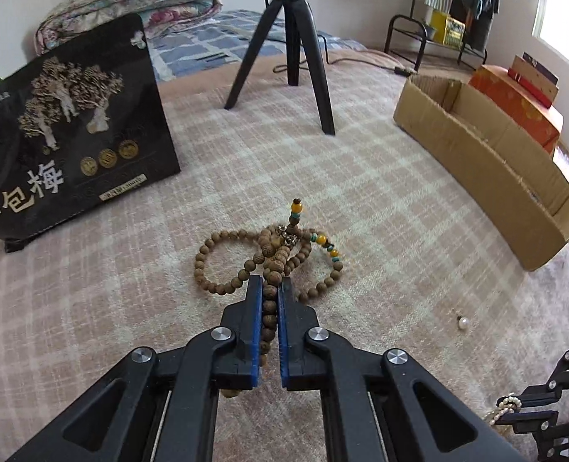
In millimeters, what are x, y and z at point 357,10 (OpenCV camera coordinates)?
(582, -1619, 1311)

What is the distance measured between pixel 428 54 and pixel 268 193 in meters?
2.667

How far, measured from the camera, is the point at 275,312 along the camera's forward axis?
0.112m

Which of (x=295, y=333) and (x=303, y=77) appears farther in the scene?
(x=303, y=77)

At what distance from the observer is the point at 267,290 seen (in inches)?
4.43

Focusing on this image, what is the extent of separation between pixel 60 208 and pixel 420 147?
0.384 meters

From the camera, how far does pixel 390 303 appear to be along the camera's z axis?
0.520 ft

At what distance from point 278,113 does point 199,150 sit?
0.107 m

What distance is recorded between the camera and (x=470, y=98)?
0.920ft

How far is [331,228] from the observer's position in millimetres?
190

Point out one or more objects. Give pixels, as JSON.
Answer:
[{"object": "wooden bead strand", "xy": [266, 256]}]

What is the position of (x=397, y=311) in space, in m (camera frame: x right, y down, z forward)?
(0.077, 0.054, 0.155)

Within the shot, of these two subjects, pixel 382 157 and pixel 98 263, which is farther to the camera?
pixel 382 157

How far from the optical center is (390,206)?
8.11 inches

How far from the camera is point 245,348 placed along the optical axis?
0.074 m

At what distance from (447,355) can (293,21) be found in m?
0.349

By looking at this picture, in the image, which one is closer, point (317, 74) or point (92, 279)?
point (92, 279)

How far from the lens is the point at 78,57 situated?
100 millimetres
